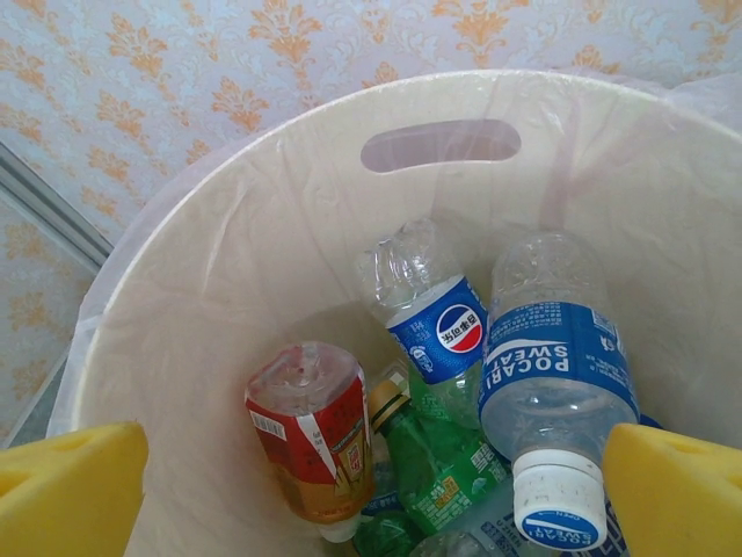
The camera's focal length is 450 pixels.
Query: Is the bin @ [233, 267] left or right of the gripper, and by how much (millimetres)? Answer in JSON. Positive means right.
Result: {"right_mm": -78}
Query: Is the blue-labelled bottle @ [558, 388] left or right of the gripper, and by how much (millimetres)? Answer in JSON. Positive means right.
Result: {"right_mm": 70}
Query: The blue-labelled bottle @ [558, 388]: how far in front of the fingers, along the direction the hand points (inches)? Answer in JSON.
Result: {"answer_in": 2.7}
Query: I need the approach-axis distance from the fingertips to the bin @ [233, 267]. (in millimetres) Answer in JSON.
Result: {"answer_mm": 155}
